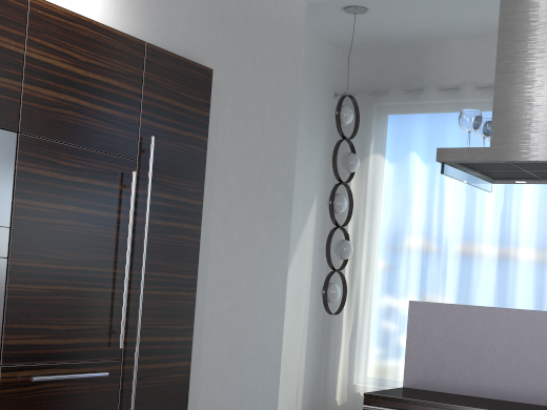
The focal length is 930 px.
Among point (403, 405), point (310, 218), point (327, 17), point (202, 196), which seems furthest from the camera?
point (310, 218)

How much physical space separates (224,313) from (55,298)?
1491 mm

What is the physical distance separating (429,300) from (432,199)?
853 millimetres

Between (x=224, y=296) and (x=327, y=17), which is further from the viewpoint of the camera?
(x=327, y=17)

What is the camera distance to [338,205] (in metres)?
7.08

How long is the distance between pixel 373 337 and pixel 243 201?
288 centimetres

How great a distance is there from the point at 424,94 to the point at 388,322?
1.97 metres

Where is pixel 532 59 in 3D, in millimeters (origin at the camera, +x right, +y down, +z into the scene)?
(1275, -713, 4679)

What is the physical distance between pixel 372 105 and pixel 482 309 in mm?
3988

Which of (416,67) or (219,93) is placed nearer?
(219,93)

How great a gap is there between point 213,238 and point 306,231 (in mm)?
2817

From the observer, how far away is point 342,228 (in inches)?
286

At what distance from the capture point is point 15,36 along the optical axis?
13.1 ft

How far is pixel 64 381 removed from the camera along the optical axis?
4.25 meters

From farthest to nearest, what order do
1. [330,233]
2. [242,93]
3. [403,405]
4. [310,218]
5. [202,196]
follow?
[310,218] > [330,233] > [242,93] > [202,196] > [403,405]

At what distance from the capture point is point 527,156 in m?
4.64

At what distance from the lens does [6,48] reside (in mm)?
3938

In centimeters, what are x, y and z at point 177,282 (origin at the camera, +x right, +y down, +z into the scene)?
(-52, 42, 498)

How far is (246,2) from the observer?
222 inches

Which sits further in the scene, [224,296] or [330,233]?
[330,233]

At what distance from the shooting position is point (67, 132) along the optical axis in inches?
167

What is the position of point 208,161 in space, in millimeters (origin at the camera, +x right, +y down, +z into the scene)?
(-368, -246, 5326)

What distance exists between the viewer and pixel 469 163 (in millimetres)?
4941
